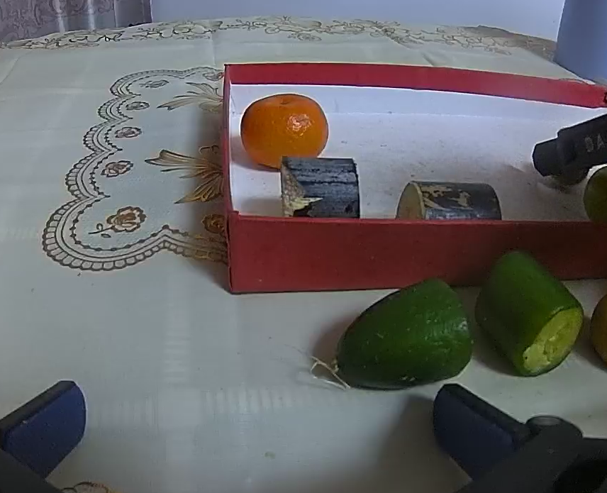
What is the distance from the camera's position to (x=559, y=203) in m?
0.267

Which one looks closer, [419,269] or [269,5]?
[419,269]

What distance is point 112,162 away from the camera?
0.914ft

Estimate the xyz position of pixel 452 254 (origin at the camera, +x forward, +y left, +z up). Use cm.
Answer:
(18.9, -5.5, -0.3)

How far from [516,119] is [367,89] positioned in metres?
0.115

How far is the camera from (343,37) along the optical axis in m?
0.544

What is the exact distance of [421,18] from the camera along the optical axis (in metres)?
1.098

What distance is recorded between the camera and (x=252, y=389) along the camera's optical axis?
0.157m

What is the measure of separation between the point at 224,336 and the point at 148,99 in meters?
0.247

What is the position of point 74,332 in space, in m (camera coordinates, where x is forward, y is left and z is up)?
(0.171, 0.080, -0.030)

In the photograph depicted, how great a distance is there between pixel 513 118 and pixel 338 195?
223 mm

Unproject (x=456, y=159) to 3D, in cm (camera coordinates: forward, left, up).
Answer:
(29.6, -8.9, 5.1)

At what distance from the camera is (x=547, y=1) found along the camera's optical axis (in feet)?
3.308

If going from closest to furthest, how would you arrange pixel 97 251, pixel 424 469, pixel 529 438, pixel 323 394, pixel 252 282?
pixel 529 438 → pixel 424 469 → pixel 323 394 → pixel 252 282 → pixel 97 251

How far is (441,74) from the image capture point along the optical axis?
13.40 inches

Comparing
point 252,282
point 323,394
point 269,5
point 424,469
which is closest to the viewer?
point 424,469

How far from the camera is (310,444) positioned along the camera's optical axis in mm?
141

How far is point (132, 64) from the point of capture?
1.441 feet

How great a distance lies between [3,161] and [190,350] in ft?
0.647

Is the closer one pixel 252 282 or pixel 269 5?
pixel 252 282

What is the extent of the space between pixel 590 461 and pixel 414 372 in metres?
0.074

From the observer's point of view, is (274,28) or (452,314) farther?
(274,28)

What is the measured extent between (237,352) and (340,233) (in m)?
0.052
